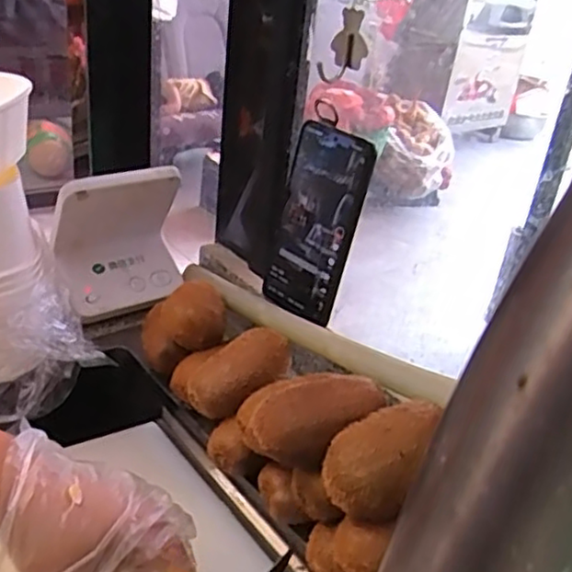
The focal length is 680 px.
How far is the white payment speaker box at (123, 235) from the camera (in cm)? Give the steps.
Edges: (115, 173), (115, 316)
Actual size across the view ≈ 13.4 cm
Apparent size = 316 − 173 = 143 px
Distance = focal length × actual size / apparent size = 680 × 13.4 / 143 = 63.7 cm
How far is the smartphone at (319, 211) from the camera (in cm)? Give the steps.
Edges: (343, 131), (290, 312)
Actual size across the view ≈ 15.7 cm
Apparent size = √((343 − 290)² + (312 − 131)²) = 189 px
Distance = focal length × actual size / apparent size = 680 × 15.7 / 189 = 56.5 cm
